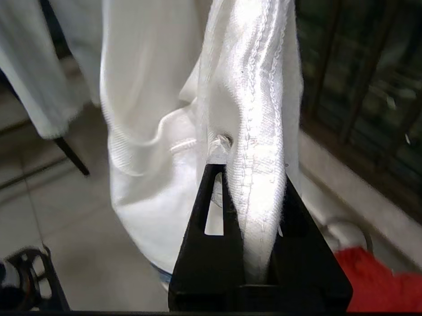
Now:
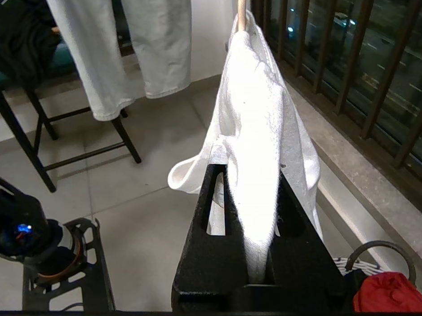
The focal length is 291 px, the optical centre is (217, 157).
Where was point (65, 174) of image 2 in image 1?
[3, 201]
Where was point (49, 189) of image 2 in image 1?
out of view
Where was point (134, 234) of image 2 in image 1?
[92, 252]
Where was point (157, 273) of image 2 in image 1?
[124, 289]
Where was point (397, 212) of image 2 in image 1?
[350, 187]
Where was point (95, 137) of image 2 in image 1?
[33, 155]
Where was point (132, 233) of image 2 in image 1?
[90, 252]
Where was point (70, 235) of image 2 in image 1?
[16, 271]
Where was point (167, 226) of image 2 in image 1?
[128, 237]
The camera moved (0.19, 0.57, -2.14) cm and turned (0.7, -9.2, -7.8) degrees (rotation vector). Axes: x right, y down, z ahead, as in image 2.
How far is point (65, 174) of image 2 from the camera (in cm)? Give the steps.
In image 1: (3, 201)
Lens distortion: small
Corrected for the turn = (3, 201) rotated by (-0.7, 9.2, 7.8) degrees = (64, 177)
Disparity in y = 177 - 174 = 3 px, too small to triangulate
Estimated depth ~ 127.7 cm
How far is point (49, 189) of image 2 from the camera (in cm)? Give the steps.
In image 1: out of view, so can't triangulate
Estimated depth ~ 119.4 cm
